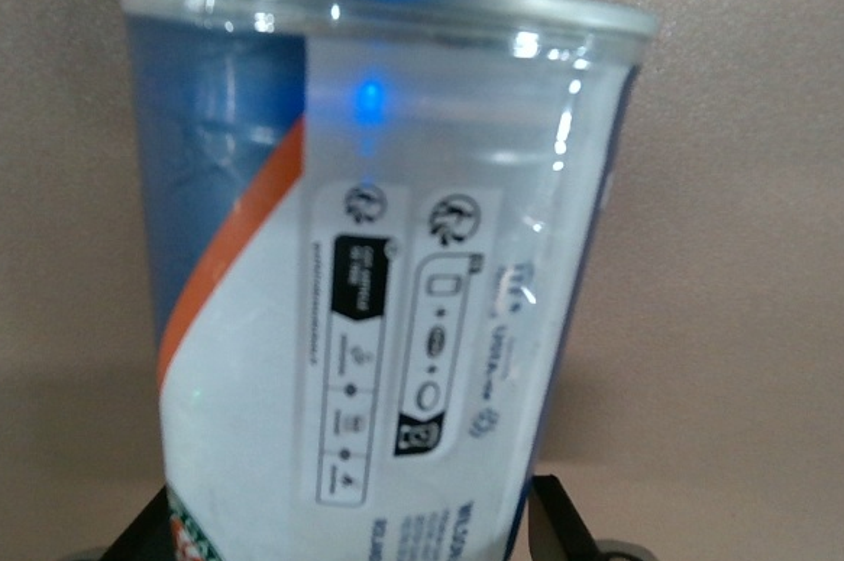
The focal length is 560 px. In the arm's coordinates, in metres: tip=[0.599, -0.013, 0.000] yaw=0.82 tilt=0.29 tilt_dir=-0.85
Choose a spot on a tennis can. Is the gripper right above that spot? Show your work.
Tennis can: pixel (369, 310)
Where the gripper would land: (365, 476)
Error right in the picture: about 0.008 m
Error up in the picture: about 0.085 m
Picture right, in the arm's axes = (cos(yaw), sin(yaw)) = (cos(0.82), sin(0.82)) = (0.682, 0.731)
Picture up, in the arm's axes = (-sin(yaw), cos(yaw)) = (-0.731, 0.682)
Move = error right * picture right + error up * picture up = 0.008 * (0.682, 0.731) + 0.085 * (-0.731, 0.682) = (-0.057, 0.064) m
Target = tip + move = (0.599, -0.013) + (-0.057, 0.064) = (0.542, 0.051) m
Distance to move = sqrt((-0.057)^2 + 0.064^2) = 0.086 m
Lined up (within 0.02 m)? 0.086 >= 0.02, so no
